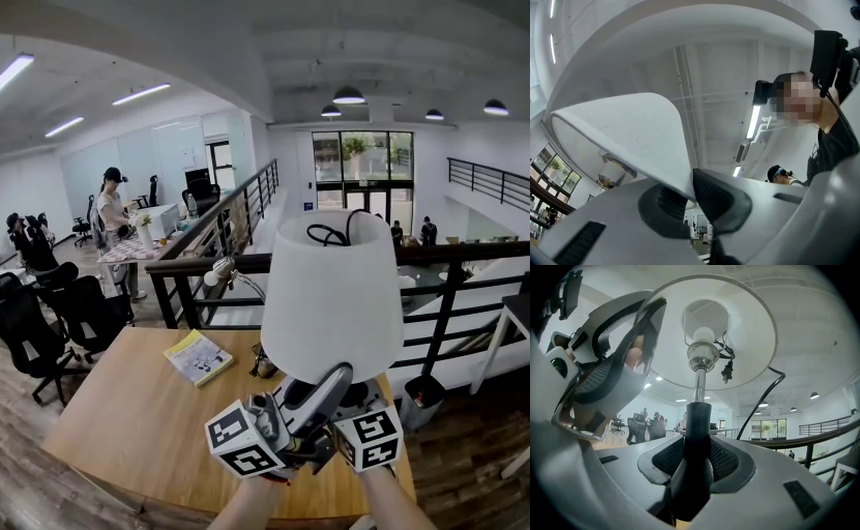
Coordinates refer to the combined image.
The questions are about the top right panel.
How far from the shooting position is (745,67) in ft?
5.44

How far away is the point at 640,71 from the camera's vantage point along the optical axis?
172.3 centimetres

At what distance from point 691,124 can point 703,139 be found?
756 millimetres

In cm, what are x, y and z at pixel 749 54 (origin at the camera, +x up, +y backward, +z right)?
(167.7, -145.7, 124.1)

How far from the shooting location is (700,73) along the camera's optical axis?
1.80 m

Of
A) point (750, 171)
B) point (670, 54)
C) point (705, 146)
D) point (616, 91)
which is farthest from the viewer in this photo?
point (750, 171)

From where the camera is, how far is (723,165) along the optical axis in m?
4.06

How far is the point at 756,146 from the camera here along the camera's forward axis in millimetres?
2389

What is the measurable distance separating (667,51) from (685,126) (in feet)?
6.51

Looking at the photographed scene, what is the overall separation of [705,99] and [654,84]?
135.4 cm

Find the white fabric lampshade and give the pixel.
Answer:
(632, 133)

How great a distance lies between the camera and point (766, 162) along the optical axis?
3.46 meters

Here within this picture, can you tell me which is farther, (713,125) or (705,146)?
(705,146)

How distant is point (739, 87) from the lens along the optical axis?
1.97 meters

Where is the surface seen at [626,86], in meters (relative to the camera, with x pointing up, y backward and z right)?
(1.235, -1.953, -1.884)

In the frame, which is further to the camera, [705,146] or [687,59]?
[705,146]

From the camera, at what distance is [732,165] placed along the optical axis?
404.5cm

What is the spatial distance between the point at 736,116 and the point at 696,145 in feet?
5.17
